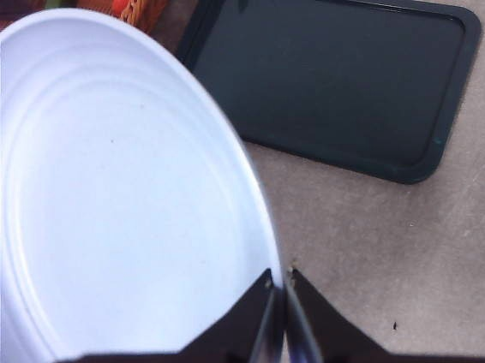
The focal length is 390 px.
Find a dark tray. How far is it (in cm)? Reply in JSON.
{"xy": [351, 85], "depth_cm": 34.0}
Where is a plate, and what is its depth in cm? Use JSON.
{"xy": [138, 231], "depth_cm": 17.5}
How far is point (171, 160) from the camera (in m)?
0.159
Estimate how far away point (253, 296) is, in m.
0.106
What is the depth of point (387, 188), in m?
0.315
